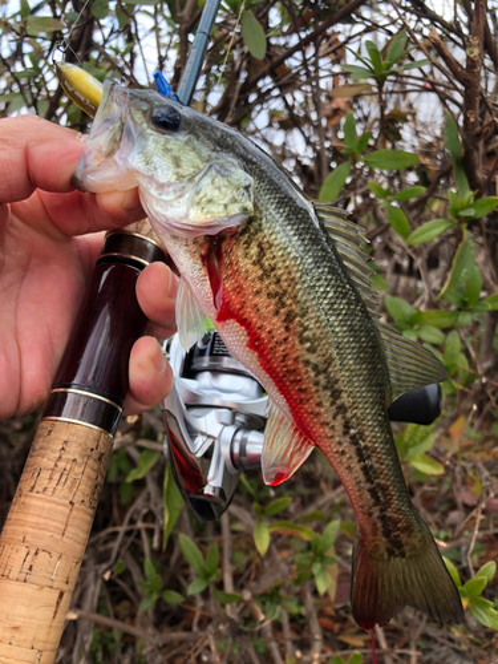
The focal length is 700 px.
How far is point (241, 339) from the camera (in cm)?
22.4
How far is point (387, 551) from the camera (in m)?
0.238
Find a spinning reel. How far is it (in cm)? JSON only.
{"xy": [231, 422], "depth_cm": 27.5}
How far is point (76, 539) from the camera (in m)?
0.213
